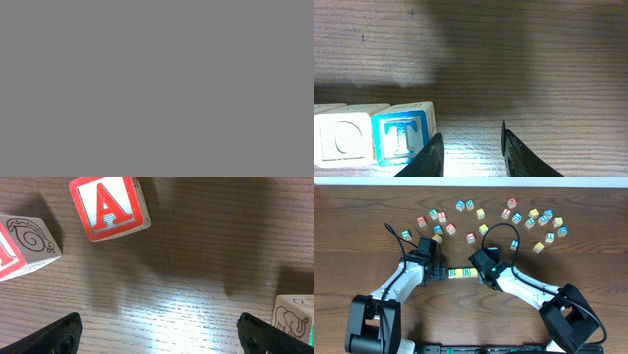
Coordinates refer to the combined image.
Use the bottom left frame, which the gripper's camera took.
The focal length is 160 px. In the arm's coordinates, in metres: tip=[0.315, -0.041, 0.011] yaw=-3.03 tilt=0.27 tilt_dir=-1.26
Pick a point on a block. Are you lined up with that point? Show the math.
Block: at (109, 207)
Spot straight below the gripper: (158, 305)
Offset right in the image ~ -0.022 m
Offset up in the image ~ 0.065 m
Image right, in the arm's axes = (cos(yaw), sin(yaw)) = (cos(-3.03), sin(-3.03)) = (-0.994, -0.111)
Image up, in the arm's axes = (-sin(yaw), cos(yaw)) = (0.111, -0.994)
Move = offset right * image right + offset up * image up = -0.022 * (-0.994, -0.111) + 0.065 * (0.111, -0.994) = (0.029, -0.062) m
Target = tip + move = (0.315, -0.041) + (0.029, -0.062) = (0.344, -0.103) m
Distance to move = sqrt(0.029**2 + (-0.062)**2) = 0.068 m
Lined up (within 0.02 m)? 0.068 >= 0.02, so no
